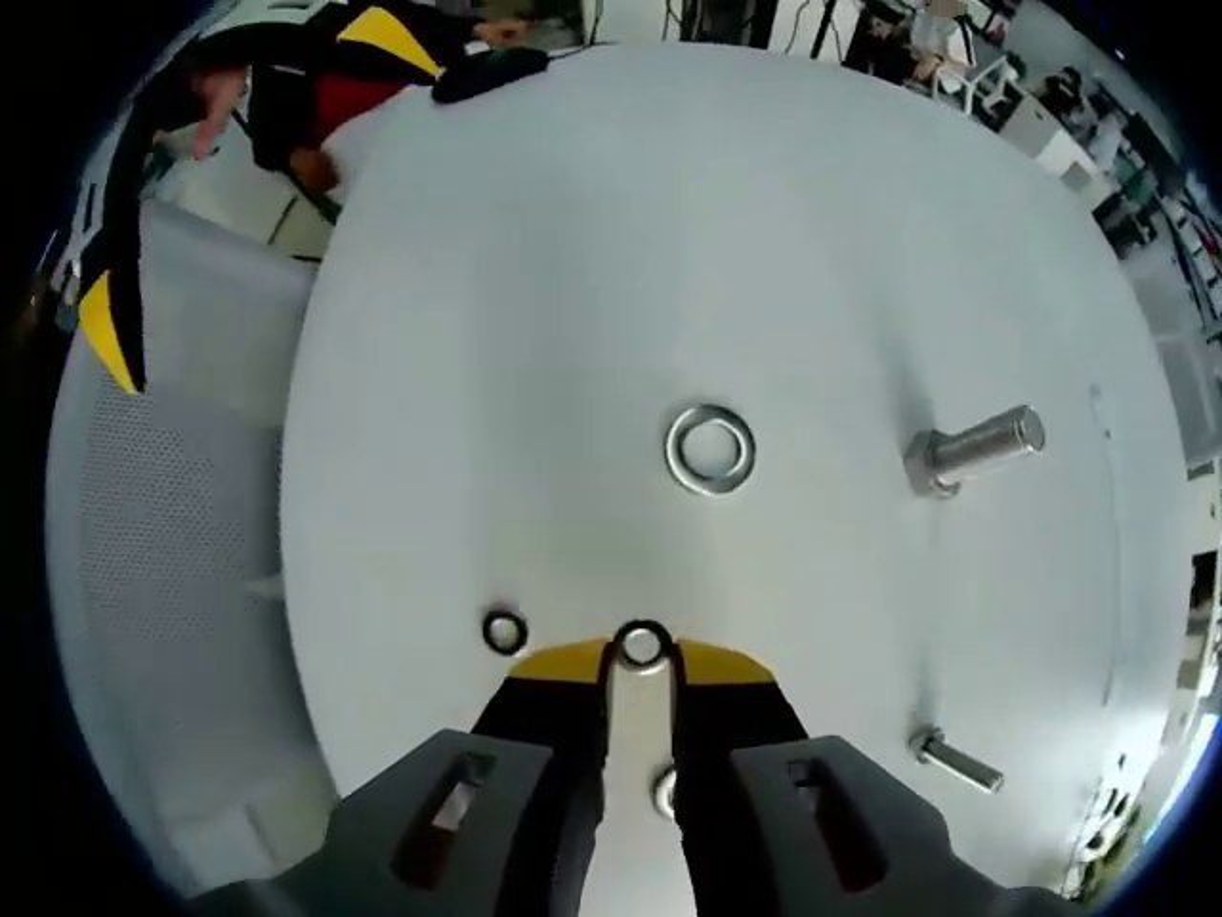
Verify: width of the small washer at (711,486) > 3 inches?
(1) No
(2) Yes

(1)

